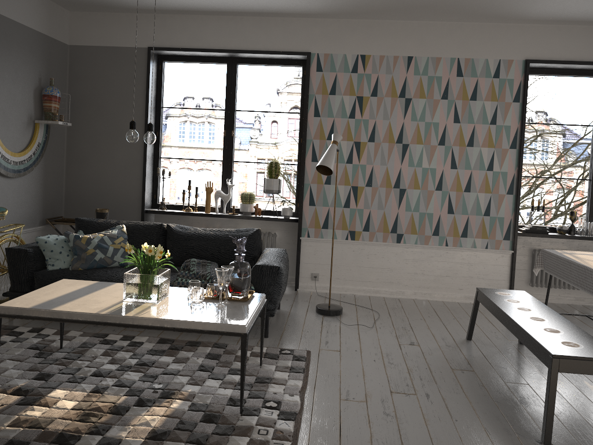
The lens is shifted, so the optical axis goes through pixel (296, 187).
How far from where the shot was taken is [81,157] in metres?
5.88

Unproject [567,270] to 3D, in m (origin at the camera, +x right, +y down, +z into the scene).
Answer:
(2.04, 0.62, 3.85)

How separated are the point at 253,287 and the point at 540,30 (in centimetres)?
402

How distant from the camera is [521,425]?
287cm

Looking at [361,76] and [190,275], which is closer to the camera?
[190,275]

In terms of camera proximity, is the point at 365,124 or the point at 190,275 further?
the point at 365,124

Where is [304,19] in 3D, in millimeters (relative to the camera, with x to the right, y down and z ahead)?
(92, -1830, 5603)

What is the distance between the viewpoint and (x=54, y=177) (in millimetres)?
5711

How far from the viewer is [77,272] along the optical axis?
4287 millimetres

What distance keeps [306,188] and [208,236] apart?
4.70 ft

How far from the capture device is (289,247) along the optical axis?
5.99 metres

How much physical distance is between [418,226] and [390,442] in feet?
10.5

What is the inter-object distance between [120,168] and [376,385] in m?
3.88

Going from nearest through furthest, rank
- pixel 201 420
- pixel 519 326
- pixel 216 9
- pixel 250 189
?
pixel 201 420 < pixel 519 326 < pixel 216 9 < pixel 250 189

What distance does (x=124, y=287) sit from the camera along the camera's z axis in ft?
10.2

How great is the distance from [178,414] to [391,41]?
4277 millimetres

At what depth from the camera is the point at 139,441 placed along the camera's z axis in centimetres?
246

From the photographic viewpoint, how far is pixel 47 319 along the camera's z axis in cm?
285

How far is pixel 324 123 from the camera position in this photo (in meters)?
5.63

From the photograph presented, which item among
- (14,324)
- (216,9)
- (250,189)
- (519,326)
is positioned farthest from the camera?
(250,189)

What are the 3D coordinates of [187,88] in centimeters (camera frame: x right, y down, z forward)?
(-792, -714, 3716)

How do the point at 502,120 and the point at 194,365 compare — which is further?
the point at 502,120

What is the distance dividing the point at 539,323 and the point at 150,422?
242 cm
